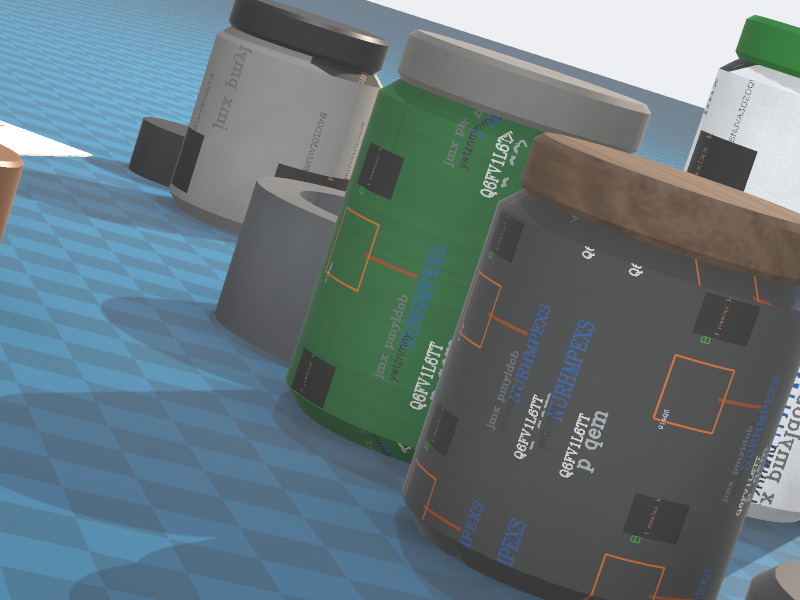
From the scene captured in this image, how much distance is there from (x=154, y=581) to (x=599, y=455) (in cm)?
12.3

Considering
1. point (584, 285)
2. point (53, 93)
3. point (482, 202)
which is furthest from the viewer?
point (53, 93)

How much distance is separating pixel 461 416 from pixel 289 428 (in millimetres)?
96

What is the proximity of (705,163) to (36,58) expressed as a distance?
0.79 metres

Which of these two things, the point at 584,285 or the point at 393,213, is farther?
the point at 393,213

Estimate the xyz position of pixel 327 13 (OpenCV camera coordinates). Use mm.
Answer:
(-122, -481, 3755)

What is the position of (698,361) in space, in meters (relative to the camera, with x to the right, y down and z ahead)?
(0.070, 0.014, 0.525)

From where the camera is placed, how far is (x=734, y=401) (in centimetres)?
53.2

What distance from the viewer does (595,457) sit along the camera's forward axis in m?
0.53

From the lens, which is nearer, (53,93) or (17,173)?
(17,173)

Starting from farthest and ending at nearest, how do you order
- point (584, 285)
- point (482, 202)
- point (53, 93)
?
point (53, 93) → point (482, 202) → point (584, 285)

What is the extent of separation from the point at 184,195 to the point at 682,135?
8.684 ft

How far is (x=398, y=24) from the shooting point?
4.38 m

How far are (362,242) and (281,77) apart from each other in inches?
12.63

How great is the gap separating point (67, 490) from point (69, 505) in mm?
11

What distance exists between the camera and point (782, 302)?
1.750ft

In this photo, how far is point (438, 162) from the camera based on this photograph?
0.62 m

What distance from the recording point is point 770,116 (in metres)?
0.70

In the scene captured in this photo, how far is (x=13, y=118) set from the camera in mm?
1100

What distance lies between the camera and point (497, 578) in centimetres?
54.1

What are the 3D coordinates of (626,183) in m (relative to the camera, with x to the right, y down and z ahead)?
(0.053, -0.027, 0.525)

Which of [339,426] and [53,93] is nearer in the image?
[339,426]

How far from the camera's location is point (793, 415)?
0.71 meters
